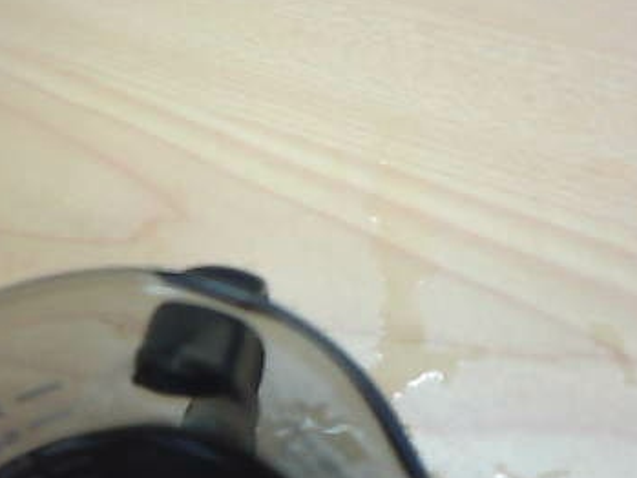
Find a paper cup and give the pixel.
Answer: No paper cup visible
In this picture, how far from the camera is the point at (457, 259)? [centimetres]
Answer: 16.9
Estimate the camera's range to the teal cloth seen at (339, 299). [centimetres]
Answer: Teal cloth not visible
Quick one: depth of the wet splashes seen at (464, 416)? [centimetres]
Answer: 14.4
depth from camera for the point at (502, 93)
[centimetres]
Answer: 20.6
